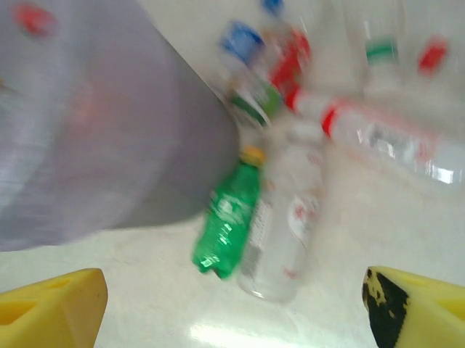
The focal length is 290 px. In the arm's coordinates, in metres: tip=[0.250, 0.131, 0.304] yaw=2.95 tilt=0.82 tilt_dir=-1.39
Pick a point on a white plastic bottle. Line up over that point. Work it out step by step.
White plastic bottle: at (375, 133)
Spot straight below the gripper: (317, 265)
Offset right in the image ≈ 0.075 m
Offset up in the image ≈ 0.128 m
Image right, in the arm's axes = (cos(yaw), sin(yaw)) = (cos(2.95), sin(2.95)) = (-0.982, 0.190)
Image up, in the arm's axes = (-sin(yaw), cos(yaw)) = (-0.190, -0.982)
Move = offset right × image right + offset up × image up = 0.075 × (-0.982, 0.190) + 0.128 × (-0.190, -0.982) = (-0.098, -0.111) m
Target = tip + move = (0.250, 0.131) + (-0.098, -0.111) = (0.152, 0.020) m
Distance to move = √((-0.098)² + (-0.111)²) = 0.148 m
Lined up to begin with (within 0.02 m)? 0.148 ≥ 0.02, so no
